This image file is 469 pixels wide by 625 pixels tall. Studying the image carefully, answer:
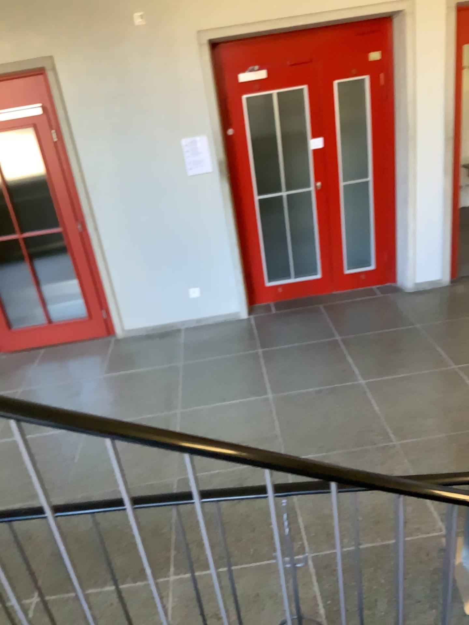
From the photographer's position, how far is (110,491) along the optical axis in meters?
3.12

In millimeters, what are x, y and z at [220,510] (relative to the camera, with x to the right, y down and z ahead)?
(-71, 1073, 2748)

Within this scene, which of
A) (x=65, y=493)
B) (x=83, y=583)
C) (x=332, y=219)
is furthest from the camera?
(x=332, y=219)

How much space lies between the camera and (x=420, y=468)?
2898 mm

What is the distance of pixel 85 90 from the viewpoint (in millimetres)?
4180

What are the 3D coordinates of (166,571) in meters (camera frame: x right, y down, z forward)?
(-0.32, 1.28, 2.52)

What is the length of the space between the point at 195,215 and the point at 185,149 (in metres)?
0.57

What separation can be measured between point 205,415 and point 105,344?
1664mm

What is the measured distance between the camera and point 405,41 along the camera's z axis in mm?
4223

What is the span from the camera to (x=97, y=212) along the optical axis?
180 inches

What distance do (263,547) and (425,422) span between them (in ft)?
4.33

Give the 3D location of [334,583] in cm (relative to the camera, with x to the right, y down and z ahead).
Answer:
(46, 125, 236)

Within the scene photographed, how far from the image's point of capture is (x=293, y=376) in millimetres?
3992

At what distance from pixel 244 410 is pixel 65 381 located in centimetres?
164

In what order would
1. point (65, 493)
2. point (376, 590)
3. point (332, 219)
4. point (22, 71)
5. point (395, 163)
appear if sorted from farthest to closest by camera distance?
point (332, 219)
point (395, 163)
point (22, 71)
point (65, 493)
point (376, 590)

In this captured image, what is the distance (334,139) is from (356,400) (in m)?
2.38

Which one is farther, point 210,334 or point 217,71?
point 210,334

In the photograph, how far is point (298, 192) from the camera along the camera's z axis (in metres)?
4.84

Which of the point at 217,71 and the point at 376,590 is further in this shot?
the point at 217,71

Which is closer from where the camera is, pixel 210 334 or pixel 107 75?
pixel 107 75

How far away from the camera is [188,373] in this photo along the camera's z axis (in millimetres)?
4223

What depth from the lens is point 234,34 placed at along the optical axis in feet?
13.5

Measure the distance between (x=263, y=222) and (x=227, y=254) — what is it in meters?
0.47
